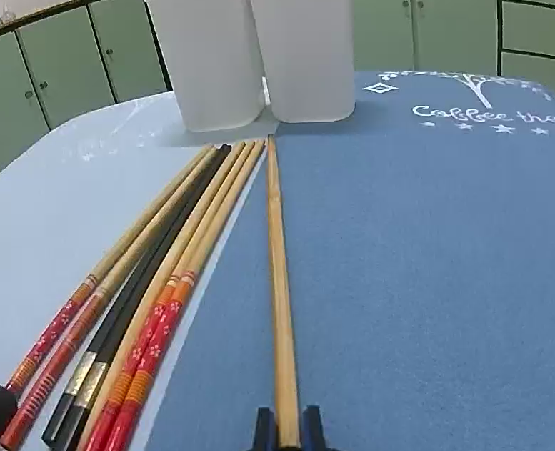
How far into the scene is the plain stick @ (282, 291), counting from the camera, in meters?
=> 0.168 m
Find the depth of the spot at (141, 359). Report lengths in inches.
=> 5.8 in
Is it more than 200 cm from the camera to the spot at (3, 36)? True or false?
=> false
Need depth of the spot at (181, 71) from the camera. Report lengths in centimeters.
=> 32.9 cm
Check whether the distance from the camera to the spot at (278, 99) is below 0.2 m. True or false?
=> false
